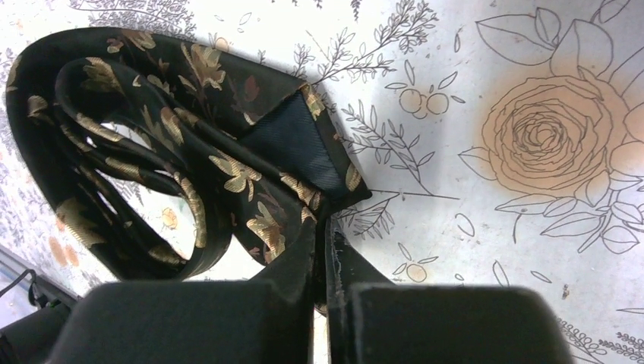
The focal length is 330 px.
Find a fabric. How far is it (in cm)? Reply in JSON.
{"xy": [240, 152], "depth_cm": 16.1}
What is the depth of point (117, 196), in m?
0.183
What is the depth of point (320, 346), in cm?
8.2
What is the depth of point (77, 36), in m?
0.178
